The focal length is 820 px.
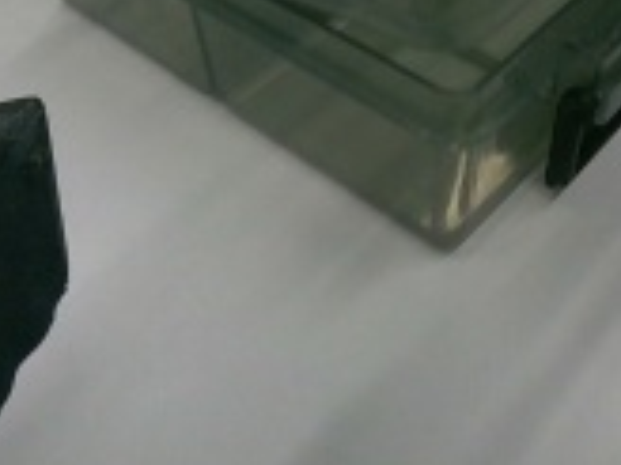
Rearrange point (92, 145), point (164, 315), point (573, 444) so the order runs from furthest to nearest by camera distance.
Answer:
1. point (92, 145)
2. point (164, 315)
3. point (573, 444)

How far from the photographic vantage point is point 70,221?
0.165 m

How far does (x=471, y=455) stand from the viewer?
128 millimetres

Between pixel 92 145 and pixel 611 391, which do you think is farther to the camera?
pixel 92 145

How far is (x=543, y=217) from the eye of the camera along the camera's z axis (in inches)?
6.09

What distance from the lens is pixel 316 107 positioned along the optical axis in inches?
5.93

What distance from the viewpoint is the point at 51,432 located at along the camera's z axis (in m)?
0.138

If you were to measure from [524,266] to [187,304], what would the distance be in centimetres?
6.1

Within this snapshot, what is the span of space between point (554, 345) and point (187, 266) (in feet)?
0.222

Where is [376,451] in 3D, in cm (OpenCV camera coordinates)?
(1.1, 3.4, 13.0)

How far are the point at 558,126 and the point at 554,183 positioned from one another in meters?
0.013

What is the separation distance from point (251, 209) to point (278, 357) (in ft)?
0.109

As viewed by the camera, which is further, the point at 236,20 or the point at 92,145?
the point at 92,145

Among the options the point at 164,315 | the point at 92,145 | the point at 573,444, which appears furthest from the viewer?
the point at 92,145

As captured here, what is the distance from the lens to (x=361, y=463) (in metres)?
0.129

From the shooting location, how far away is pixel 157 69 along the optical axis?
0.627 ft

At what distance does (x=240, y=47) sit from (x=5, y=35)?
8.0cm

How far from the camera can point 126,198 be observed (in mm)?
167

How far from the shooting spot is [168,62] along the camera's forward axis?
18.5cm

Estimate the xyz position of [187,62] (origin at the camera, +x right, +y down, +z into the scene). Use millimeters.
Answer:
(-26, -37, 178)

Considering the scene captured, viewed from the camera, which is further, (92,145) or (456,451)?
(92,145)

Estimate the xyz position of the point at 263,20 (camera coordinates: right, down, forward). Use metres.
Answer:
(-0.008, -0.037, 0.140)

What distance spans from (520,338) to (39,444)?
80 millimetres
